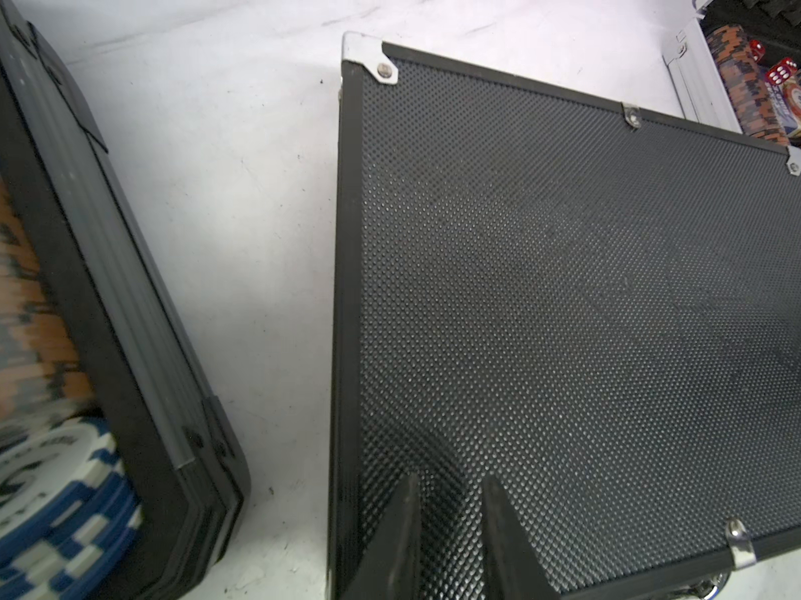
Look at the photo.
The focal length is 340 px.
Input: How far is the medium black case at (x=594, y=312) displaced vertically from the end effector's aim, in the end effector frame?
a. 23 mm up
b. 23 mm down
Output: a. 23 mm up
Input: how far do the fingers have to go forward to get to the medium black case at (x=594, y=312)
a. 30 mm
b. 57 mm
c. 109 mm
d. 16 mm
Output: b. 57 mm
Input: On which side, left or right, of the fingers is the medium black case at (x=594, y=312)?
a. left
b. right
Output: b. right
